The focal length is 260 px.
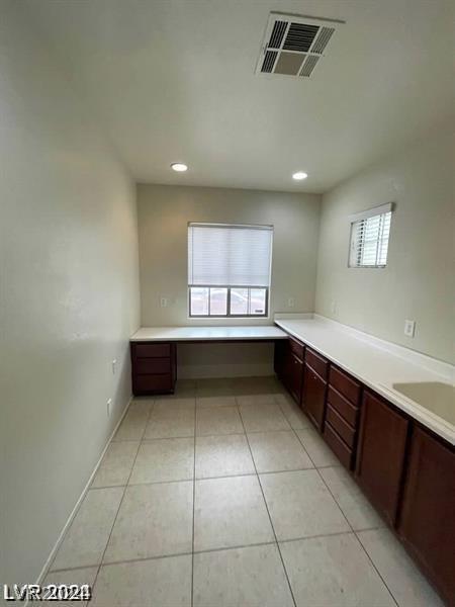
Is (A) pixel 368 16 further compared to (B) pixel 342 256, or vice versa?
(B) pixel 342 256

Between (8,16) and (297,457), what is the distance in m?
3.08

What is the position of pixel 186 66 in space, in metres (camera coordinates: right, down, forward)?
(-0.22, -1.30, 1.39)

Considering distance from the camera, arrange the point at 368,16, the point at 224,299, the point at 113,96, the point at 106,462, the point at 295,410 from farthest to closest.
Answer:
the point at 224,299 > the point at 295,410 > the point at 106,462 > the point at 113,96 > the point at 368,16

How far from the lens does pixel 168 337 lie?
10.0 ft

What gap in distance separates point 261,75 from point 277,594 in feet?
8.87

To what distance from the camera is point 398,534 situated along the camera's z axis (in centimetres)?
144

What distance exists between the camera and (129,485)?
1856 millimetres

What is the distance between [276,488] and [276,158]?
285 cm

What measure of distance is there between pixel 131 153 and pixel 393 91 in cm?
211

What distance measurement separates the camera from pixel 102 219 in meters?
2.06

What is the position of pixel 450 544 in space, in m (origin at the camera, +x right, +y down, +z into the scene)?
(1.00, 1.08, 1.14)

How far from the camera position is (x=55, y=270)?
1376 mm

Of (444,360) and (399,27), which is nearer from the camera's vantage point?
(399,27)

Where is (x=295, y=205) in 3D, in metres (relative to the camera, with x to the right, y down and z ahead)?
(0.95, -1.36, 3.57)

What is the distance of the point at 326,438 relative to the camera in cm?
224

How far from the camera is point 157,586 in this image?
1257mm

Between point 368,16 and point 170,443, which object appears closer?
point 368,16

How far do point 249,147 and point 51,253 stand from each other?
6.09 ft

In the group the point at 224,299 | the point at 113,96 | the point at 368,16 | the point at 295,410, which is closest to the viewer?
the point at 368,16

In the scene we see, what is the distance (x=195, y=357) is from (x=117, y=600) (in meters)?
2.52

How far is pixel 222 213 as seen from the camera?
11.3ft

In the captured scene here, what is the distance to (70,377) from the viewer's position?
5.07 feet
